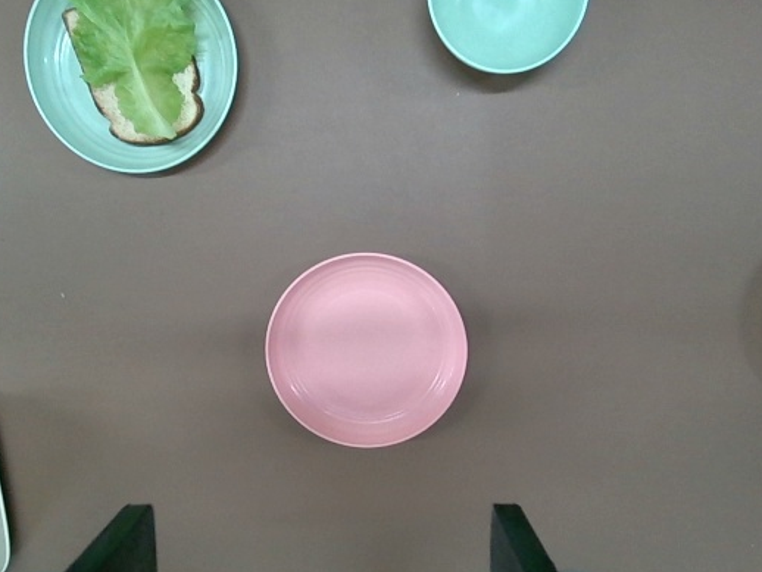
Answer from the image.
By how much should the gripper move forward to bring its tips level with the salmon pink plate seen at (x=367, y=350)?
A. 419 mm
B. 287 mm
A
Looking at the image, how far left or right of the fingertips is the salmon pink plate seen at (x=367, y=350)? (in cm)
right 1.6 cm
